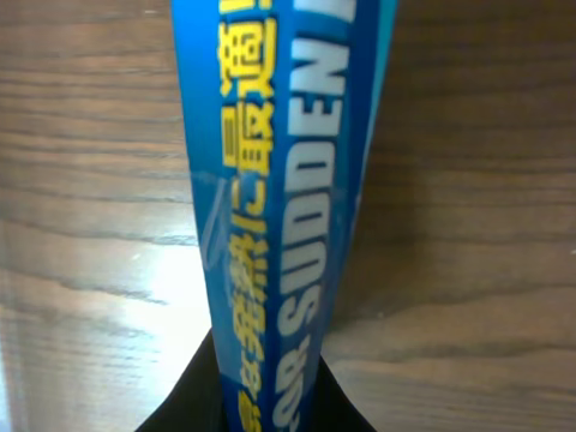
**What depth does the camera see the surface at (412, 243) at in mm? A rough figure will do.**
147

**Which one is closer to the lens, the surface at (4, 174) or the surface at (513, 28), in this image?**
surface at (513, 28)

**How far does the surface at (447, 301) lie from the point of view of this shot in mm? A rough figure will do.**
152

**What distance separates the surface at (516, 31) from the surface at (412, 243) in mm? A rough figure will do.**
75

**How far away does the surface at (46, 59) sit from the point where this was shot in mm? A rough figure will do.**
140

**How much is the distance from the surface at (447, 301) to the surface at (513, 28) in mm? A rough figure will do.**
95

